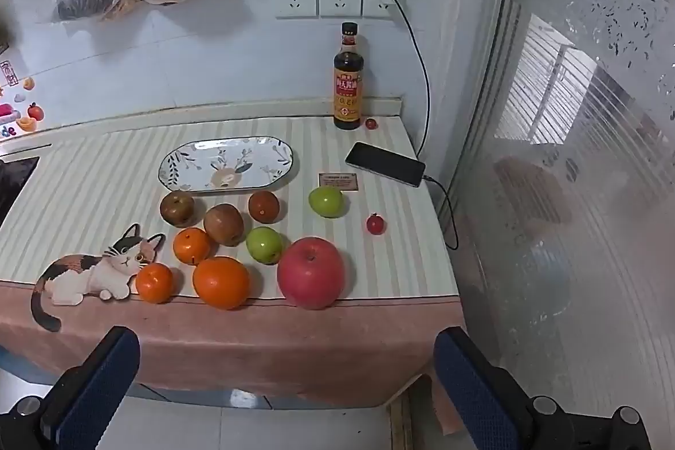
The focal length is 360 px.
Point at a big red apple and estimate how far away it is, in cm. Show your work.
Position in the image: (309, 272)
Endpoints: (310, 237), (310, 309)
Size in pixels = 309 - 237 = 72 px
Real size ≈ 10.1 cm
Depth = focal length · real size / size in pixels = 360 · 10.1 / 72 = 50.5 cm
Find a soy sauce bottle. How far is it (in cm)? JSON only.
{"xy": [347, 62], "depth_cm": 65.9}
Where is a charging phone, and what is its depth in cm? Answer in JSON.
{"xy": [376, 160], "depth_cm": 70.2}
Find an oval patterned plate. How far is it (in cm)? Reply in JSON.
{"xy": [248, 163], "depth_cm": 71.5}
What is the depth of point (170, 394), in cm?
96.2
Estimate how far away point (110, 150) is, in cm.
79.9
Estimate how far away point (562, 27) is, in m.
0.319
